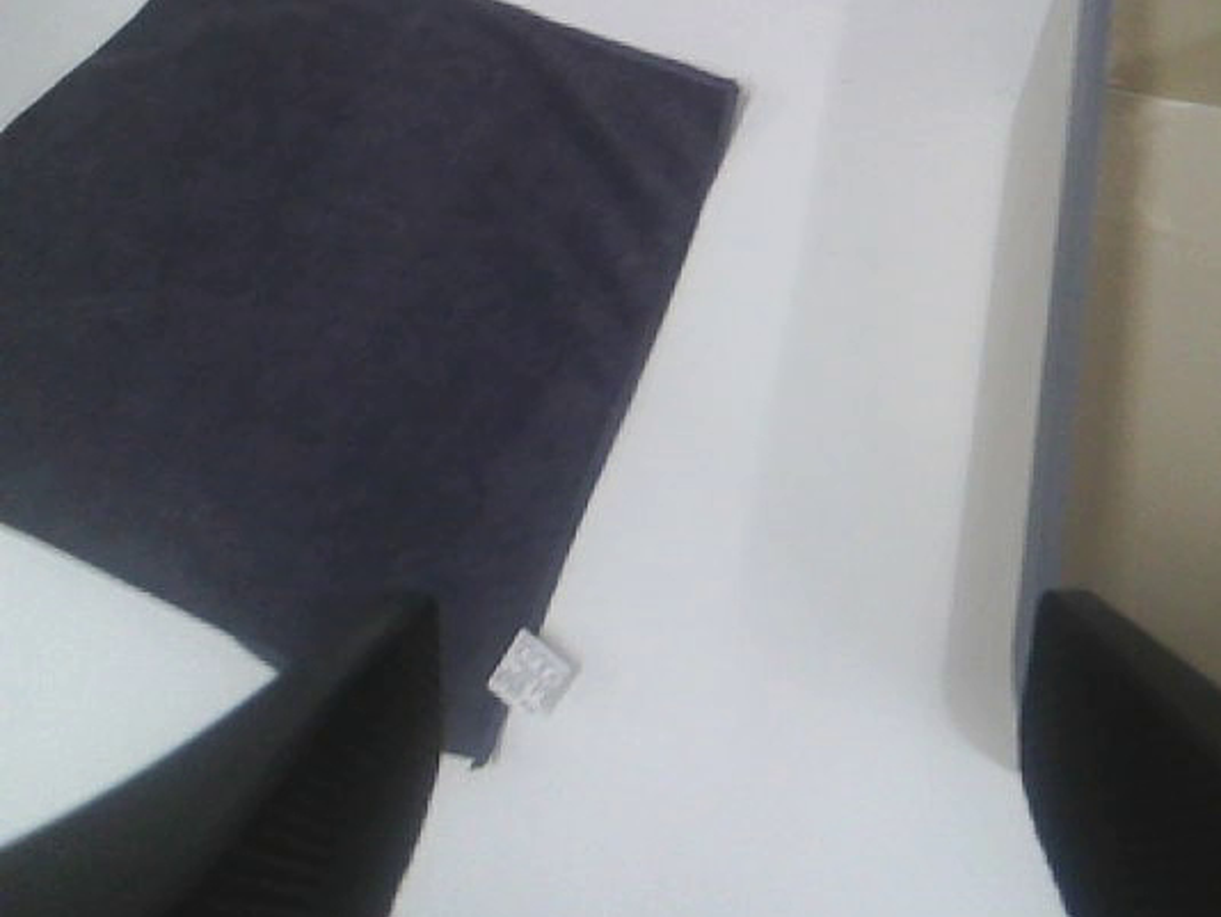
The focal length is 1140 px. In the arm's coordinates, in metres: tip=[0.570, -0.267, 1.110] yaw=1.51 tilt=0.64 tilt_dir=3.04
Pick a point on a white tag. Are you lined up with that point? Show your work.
White tag: pixel (531, 678)
Spot straight below the gripper: (681, 697)
Gap right in the picture ≈ -0.063 m
Gap up in the picture ≈ 0.008 m
Picture right, in the arm's axes = (cos(yaw), sin(yaw)) = (cos(1.51), sin(1.51)) = (0.061, 0.998)
Picture up, in the arm's axes = (-sin(yaw), cos(yaw)) = (-0.998, 0.061)
Move = gap right * picture right + gap up * picture up = -0.063 * (0.061, 0.998) + 0.008 * (-0.998, 0.061) = (-0.012, -0.062) m
Goal = tip + move = (0.570, -0.267) + (-0.012, -0.062) = (0.558, -0.329) m
Length of the move = sqrt((-0.012)^2 + (-0.062)^2) = 0.063 m
Lined up (within 0.02 m)? 0.063 >= 0.02, so no
